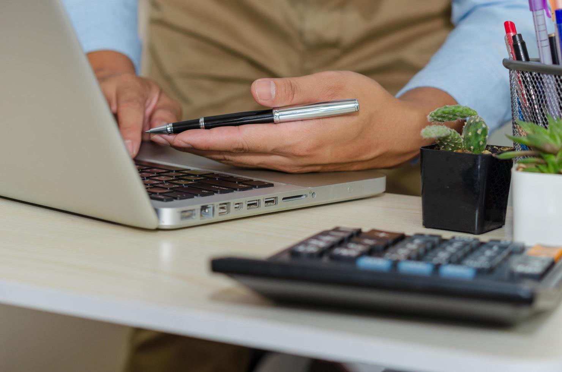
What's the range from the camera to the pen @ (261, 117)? 67.1 centimetres
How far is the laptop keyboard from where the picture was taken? 63.7 centimetres
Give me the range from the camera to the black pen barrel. 67.2 centimetres
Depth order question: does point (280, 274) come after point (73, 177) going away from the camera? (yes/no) No
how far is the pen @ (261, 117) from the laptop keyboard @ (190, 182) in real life 7.7 centimetres
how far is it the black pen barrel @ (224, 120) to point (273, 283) 25.9 centimetres
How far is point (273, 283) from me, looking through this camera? 43.4 centimetres
